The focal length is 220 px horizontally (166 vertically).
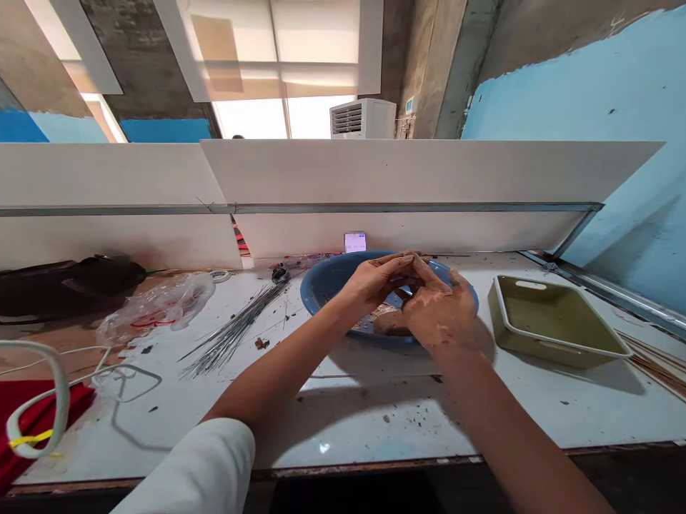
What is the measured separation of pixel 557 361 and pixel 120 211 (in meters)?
1.283

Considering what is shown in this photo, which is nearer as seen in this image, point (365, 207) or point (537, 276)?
point (365, 207)

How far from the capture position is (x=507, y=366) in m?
0.447

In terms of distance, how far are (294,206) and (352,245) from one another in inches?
11.01

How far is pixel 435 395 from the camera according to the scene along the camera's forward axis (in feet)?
1.279

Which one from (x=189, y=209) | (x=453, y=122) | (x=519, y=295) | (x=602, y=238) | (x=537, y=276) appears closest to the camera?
(x=519, y=295)

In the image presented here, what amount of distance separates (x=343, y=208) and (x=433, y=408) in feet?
2.097

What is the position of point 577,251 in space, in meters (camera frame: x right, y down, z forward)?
(1.154, -0.038, 1.090)

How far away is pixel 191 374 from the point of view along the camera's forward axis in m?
0.435

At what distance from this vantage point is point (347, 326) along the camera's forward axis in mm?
332

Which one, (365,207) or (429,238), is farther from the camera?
(429,238)

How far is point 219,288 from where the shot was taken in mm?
721

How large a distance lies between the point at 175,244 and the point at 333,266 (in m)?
0.599

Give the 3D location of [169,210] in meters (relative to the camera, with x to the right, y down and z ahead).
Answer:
(-0.553, -0.197, 0.704)

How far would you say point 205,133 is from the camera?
11.651 feet

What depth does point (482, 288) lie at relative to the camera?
71.3cm

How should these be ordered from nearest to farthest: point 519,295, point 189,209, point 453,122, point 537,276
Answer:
point 519,295, point 189,209, point 537,276, point 453,122

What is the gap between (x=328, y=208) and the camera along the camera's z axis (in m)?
0.686

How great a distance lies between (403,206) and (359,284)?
0.496 m

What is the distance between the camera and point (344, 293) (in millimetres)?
327

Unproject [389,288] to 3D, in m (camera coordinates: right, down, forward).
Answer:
(0.080, 0.072, 0.382)

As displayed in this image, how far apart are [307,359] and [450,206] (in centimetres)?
71.5

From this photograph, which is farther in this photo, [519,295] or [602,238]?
[602,238]
